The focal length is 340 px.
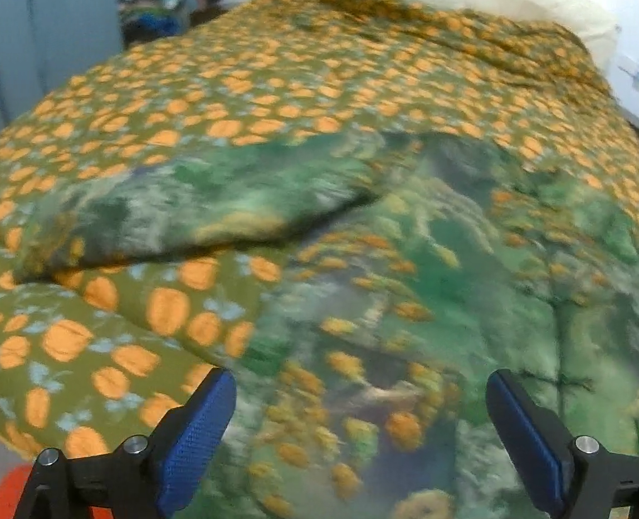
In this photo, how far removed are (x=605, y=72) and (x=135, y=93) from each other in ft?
7.23

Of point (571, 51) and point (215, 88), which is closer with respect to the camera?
point (215, 88)

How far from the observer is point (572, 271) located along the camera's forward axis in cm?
34.2

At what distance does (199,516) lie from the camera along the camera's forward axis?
0.516ft

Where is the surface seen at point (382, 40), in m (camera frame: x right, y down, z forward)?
(0.192, -0.758, 1.006)

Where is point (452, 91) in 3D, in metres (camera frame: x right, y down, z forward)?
(0.324, -0.435, 0.760)

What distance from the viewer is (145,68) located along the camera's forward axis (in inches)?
28.78

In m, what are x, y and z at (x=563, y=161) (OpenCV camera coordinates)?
(0.513, -0.222, 0.588)

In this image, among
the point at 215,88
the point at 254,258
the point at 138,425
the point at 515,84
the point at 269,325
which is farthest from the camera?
the point at 515,84

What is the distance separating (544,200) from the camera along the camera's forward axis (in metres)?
0.43

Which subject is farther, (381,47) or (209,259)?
(381,47)

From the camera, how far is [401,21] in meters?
1.11

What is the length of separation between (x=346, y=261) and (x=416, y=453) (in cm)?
17.8

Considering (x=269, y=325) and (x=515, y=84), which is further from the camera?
(x=515, y=84)

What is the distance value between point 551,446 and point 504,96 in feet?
3.35

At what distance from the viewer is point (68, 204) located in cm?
35.0

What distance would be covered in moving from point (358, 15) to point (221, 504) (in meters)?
1.57

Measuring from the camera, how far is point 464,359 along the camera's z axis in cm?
26.5

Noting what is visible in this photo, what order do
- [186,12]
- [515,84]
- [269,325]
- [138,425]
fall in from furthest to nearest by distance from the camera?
[186,12] → [515,84] → [269,325] → [138,425]

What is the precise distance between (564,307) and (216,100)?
0.65 m

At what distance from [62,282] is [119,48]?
1.60 metres

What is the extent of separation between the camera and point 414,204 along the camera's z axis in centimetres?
37.9

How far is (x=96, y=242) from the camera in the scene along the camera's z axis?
0.999 feet
